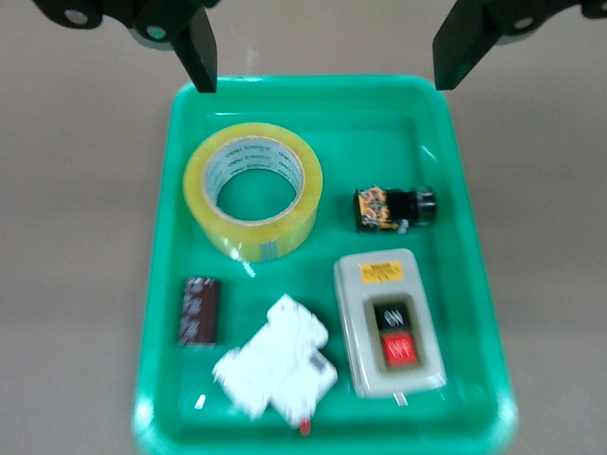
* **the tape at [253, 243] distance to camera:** 27 cm
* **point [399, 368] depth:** 24 cm
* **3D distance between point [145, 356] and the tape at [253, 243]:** 11 cm
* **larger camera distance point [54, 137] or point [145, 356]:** Point [54, 137]
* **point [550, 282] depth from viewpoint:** 32 cm
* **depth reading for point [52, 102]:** 38 cm
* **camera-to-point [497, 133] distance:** 38 cm
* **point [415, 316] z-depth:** 25 cm
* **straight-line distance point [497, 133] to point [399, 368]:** 27 cm
